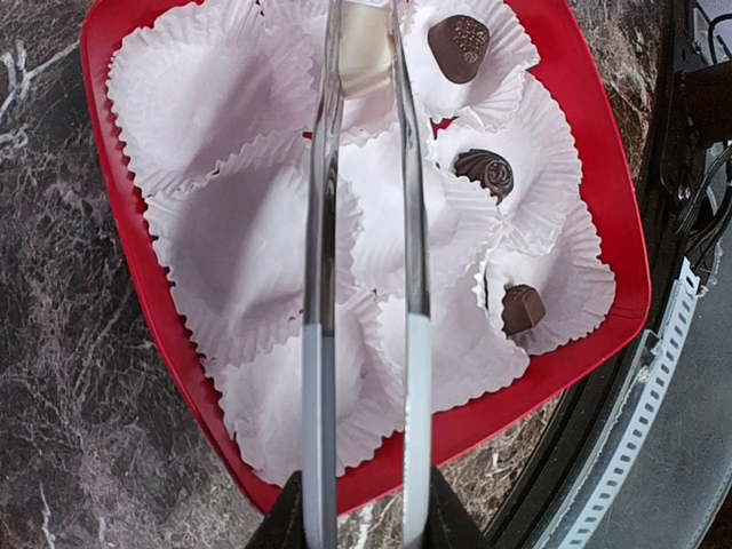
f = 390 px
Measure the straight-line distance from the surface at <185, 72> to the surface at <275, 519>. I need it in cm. Roughly 15.6 cm.
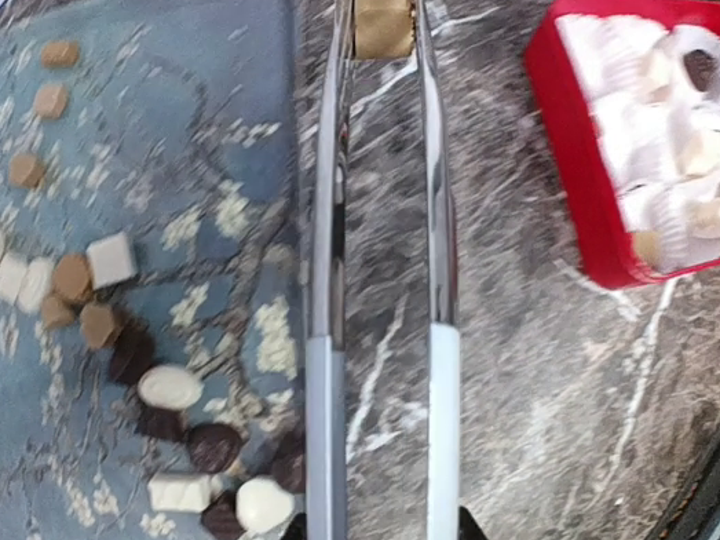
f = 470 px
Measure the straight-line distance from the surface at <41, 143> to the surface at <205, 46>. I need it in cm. Roughly 14.1 cm.
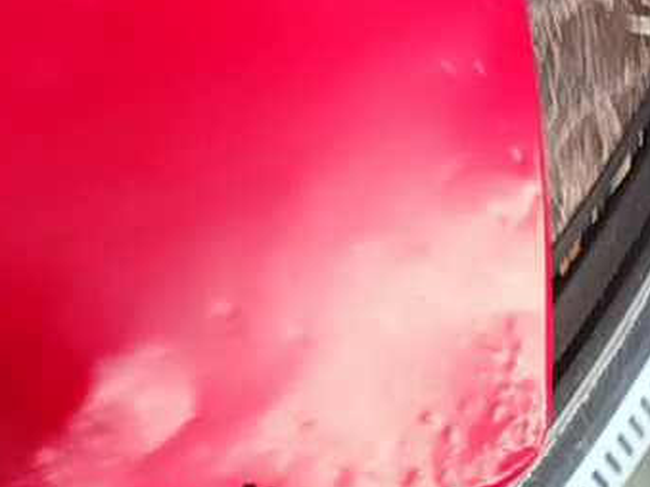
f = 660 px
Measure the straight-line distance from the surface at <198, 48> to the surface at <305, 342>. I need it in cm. Roughly 8.0 cm.
